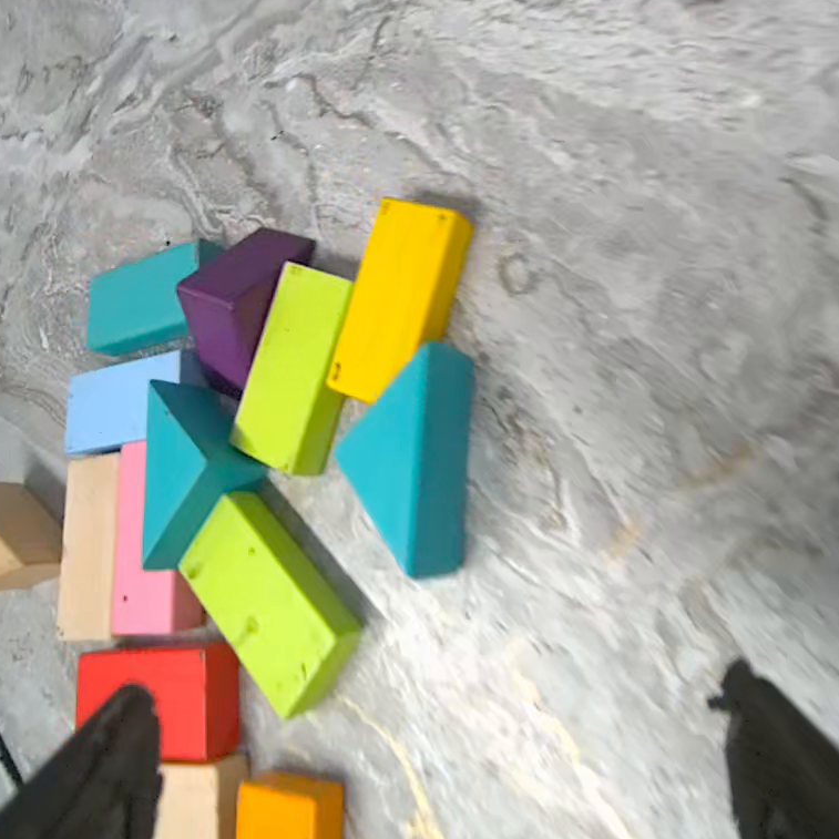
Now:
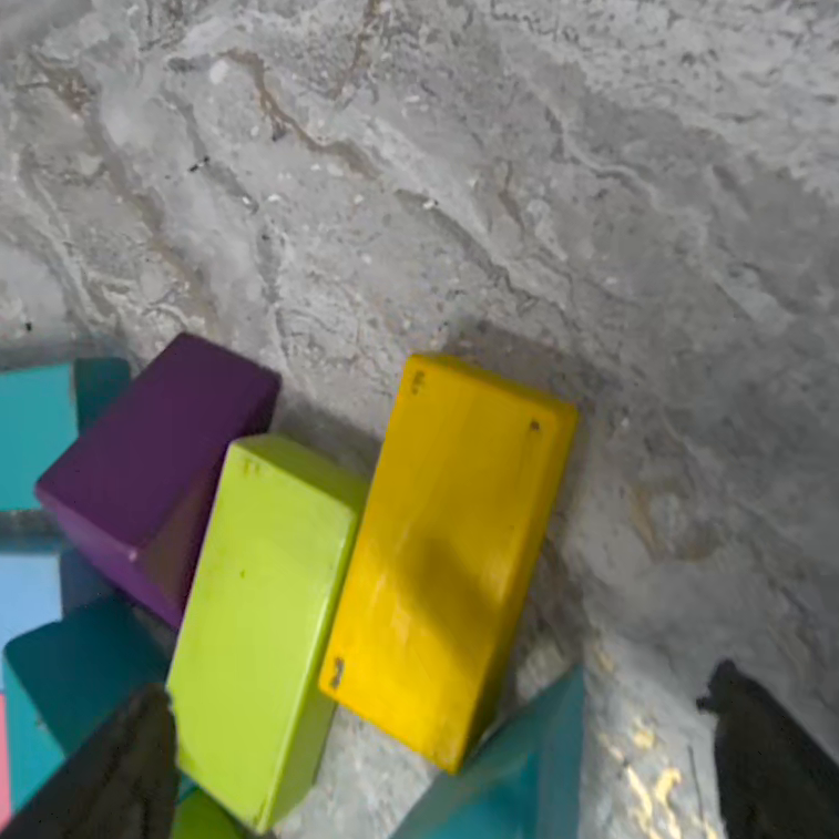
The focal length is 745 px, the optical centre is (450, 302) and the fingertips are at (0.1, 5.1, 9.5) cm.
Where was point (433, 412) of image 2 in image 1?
[393, 222]
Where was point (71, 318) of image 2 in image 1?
[194, 233]
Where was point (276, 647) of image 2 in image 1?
[303, 364]
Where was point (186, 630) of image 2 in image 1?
[253, 370]
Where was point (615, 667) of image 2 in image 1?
[488, 358]
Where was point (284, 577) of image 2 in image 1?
[310, 326]
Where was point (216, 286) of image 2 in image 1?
[282, 199]
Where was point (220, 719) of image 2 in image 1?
[268, 415]
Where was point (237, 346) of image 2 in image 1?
[292, 229]
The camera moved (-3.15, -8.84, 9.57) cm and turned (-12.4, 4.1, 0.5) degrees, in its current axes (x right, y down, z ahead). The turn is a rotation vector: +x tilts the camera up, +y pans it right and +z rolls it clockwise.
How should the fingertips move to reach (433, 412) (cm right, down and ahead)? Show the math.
Same point in image 1: (393, 222)
Lens distortion: small
Corrected for the turn = (393, 222) rotated by (12.4, -4.1, -0.5) degrees = (333, 52)
Parallax in y = 52 − 412 = -360 px
Pixels from centre = 52 − 302 = -250 px
Depth = (focal length × move down − pixels from centre × move ahead) ÷ parallax = (745 × (-8.84) − (-250) × 9.57) ÷ (-360) = (-6585.8 − (-2392.5)) ÷ (-360) = -4193.3 ÷ (-360) = 11.6 cm
Right of the camera = (x − centre x) × depth ÷ focal length = (433 − 450) × 11.6 ÷ 745 = -0.3 cm
Down from the camera = (y − centre y) × depth ÷ focal length = (412 − 302) × 11.6 ÷ 745 = 1.7 cm
From the fingertips = (right, down, depth) − fingertips = (-0.3, 1.7, 11.6) − (0.1, 5.1, 9.5) = (-0.4, -3.4, 2.1) cm
Is that point where the fingertips would close? no
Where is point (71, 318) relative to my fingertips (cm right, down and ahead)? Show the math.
Same point in image 1: (194, 233)
Lens distortion: small
Corrected for the turn = (194, 233) rotated by (12.4, -4.1, -0.5) degrees = (118, 62)
Parallax in y = 62 − 318 = -256 px
Pixels from centre = 62 − 302 = -240 px
Depth = (focal length × move down − pixels from centre × move ahead) ÷ parallax = (745 × (-8.84) − (-240) × 9.57) ÷ (-256) = (-6585.8 − (-2296.8)) ÷ (-256) = -4289 ÷ (-256) = 16.8 cm
Right of the camera = (x − centre x) × depth ÷ focal length = (71 − 450) × 16.8 ÷ 745 = -8.5 cm
Down from the camera = (y − centre y) × depth ÷ focal length = (318 − 302) × 16.8 ÷ 745 = 0.4 cm
From the fingertips = (right, down, depth) − fingertips = (-8.5, 0.4, 16.8) − (0.1, 5.1, 9.5) = (-8.6, -4.7, 7.3) cm
Is that point where the fingertips would close? no
